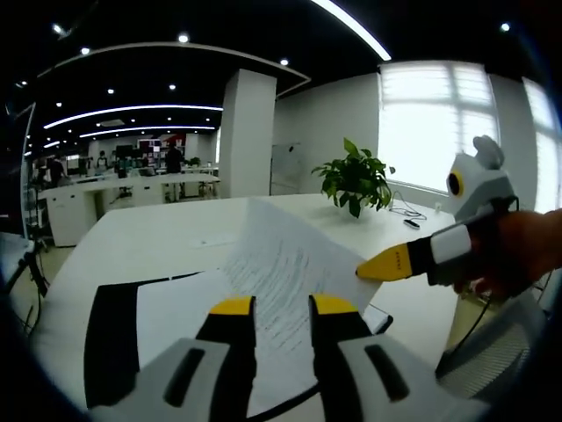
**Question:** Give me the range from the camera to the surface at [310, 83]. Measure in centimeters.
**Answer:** Depth: 296.0 cm.

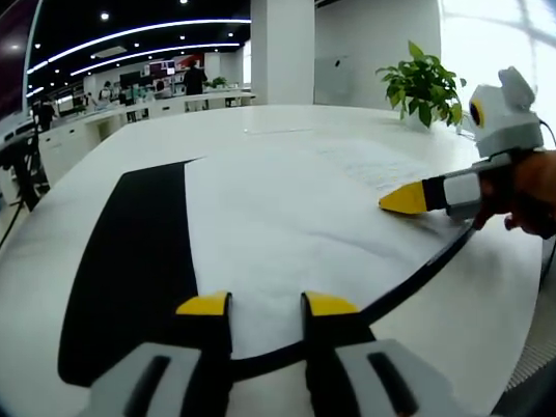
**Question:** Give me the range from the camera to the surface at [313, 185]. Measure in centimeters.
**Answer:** Depth: 23.8 cm.

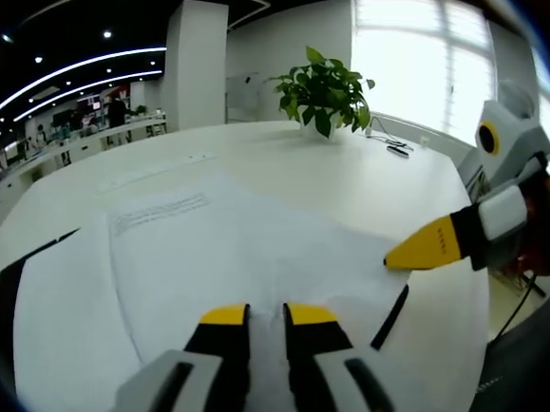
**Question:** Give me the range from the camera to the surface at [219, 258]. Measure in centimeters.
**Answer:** Depth: 15.9 cm.

